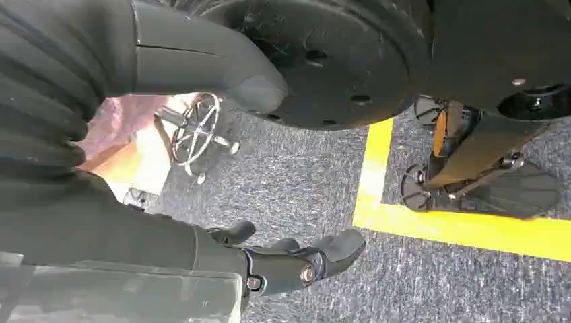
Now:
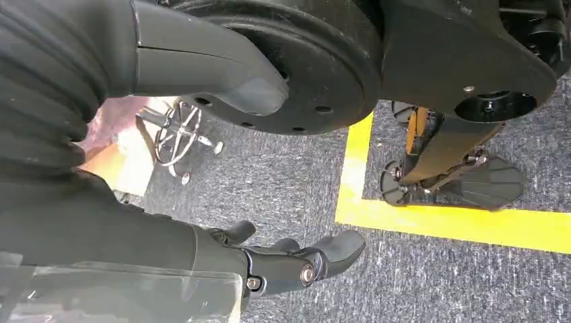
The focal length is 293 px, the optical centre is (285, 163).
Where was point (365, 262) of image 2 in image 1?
[383, 268]
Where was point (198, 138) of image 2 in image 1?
[214, 138]
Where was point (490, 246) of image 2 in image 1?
[521, 257]
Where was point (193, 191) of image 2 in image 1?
[208, 191]
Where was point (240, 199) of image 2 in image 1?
[255, 200]
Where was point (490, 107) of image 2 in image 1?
[538, 104]
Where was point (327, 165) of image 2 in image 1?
[345, 167]
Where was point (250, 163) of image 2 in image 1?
[266, 164]
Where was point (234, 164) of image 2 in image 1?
[250, 165]
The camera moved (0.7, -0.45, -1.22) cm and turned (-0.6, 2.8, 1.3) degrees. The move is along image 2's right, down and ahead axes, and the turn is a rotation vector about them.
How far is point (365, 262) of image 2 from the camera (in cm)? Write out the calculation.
Match in image 1: (383, 268)
Lens distortion: small
Corrected for the turn = (383, 268) rotated by (0.6, -2.8, -1.3) degrees = (369, 261)
Parallax in x = 369 - 365 = 4 px, too small to triangulate
Estimated depth ≈ 59.1 cm
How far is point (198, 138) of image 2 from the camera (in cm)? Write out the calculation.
Match in image 1: (214, 138)
Lens distortion: small
Corrected for the turn = (214, 138) rotated by (0.6, -2.8, -1.3) degrees = (198, 136)
Parallax in y = 136 - 138 = -2 px, too small to triangulate
Estimated depth ≈ 109.9 cm
